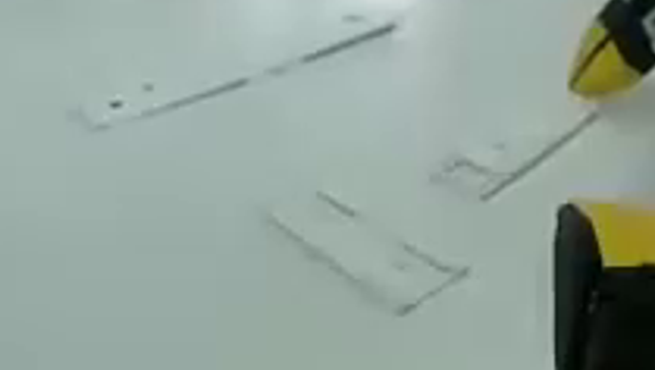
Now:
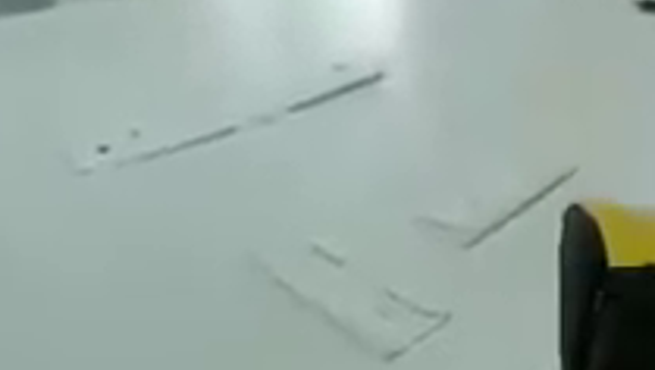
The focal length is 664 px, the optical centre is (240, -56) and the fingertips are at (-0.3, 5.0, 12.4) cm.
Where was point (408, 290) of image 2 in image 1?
[424, 242]
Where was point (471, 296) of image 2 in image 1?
[488, 251]
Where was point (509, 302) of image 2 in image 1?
[524, 261]
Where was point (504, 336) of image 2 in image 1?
[518, 290]
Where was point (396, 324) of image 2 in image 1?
[410, 277]
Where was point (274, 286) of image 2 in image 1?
[285, 239]
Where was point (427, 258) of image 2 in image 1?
[443, 210]
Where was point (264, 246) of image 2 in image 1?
[276, 198]
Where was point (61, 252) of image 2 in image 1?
[72, 208]
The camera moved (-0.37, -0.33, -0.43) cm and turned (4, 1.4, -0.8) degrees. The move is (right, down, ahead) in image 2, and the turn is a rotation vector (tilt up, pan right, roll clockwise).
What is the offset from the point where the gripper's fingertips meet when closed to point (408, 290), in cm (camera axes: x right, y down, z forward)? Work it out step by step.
Match in image 1: (424, 242)
Lens distortion: too large to triangulate
Depth ≈ 27.6 cm
Right of the camera ≈ 8.0 cm
Down from the camera ≈ 16.3 cm
Offset = (right, down, depth) − fingertips = (8.0, 16.3, 27.6) − (-0.3, 5.0, 12.4) = (8.3, 11.3, 15.2) cm
Between the fingers? no
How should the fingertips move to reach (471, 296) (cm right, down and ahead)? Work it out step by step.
Match in image 1: (488, 251)
Lens distortion: too large to triangulate
Depth ≈ 26.3 cm
Right of the camera ≈ 10.7 cm
Down from the camera ≈ 16.3 cm
Offset = (right, down, depth) − fingertips = (10.7, 16.3, 26.3) − (-0.3, 5.0, 12.4) = (11.0, 11.3, 13.9) cm
Between the fingers? no
